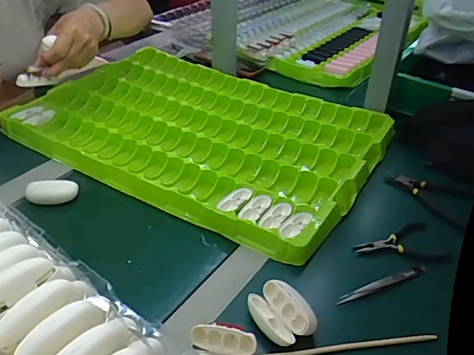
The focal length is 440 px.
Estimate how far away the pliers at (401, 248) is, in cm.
56.0
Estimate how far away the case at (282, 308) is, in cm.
45.8
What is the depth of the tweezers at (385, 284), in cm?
51.1
